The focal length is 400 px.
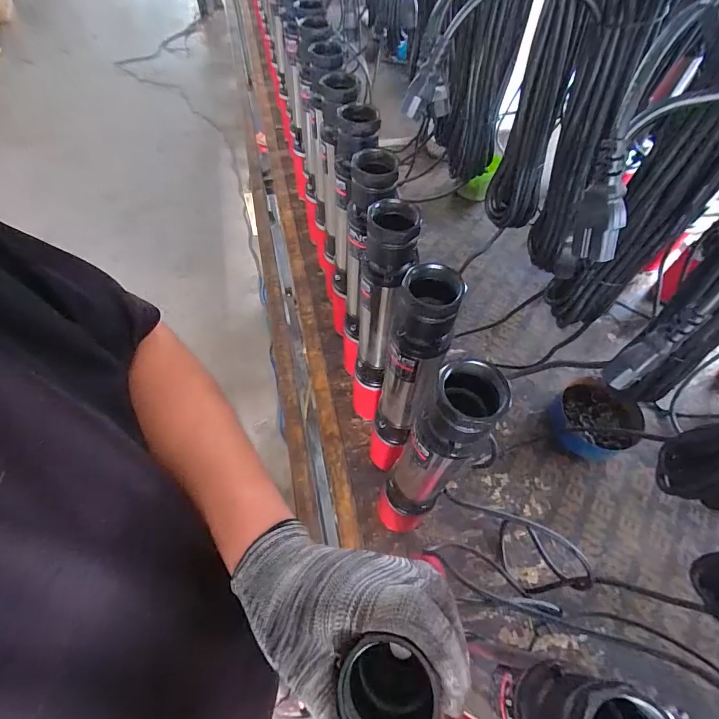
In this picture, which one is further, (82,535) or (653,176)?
(653,176)

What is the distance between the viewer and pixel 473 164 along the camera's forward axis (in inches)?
23.65

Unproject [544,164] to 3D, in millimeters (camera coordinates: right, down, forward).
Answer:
(223, -235, 479)

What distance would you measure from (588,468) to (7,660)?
0.790m

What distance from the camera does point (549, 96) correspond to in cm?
42.2

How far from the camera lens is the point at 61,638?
186mm

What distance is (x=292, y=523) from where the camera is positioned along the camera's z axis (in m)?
0.319

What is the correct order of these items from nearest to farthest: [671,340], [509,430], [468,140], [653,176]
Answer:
[671,340] < [653,176] < [468,140] < [509,430]

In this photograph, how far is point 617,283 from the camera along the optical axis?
1.267 feet

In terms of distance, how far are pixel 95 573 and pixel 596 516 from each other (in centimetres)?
73.4

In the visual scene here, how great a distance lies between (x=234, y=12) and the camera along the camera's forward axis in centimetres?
167.9

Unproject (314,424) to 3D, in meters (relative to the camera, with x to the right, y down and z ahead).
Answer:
(-0.159, 0.230, 1.409)

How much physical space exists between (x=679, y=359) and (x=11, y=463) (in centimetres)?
46.3

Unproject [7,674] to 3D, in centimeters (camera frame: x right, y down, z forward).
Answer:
(-14.8, 13.2, 16.7)

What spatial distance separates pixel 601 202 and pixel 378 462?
0.562 metres

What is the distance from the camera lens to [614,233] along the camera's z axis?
0.747 ft

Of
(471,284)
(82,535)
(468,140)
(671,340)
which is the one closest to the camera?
(82,535)

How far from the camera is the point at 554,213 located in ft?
1.532

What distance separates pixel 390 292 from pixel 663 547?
2.070 ft

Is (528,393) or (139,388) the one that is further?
(528,393)

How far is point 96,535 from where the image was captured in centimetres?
21.0

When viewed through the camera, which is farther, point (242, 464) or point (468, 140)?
point (468, 140)

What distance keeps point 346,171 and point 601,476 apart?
0.671 metres
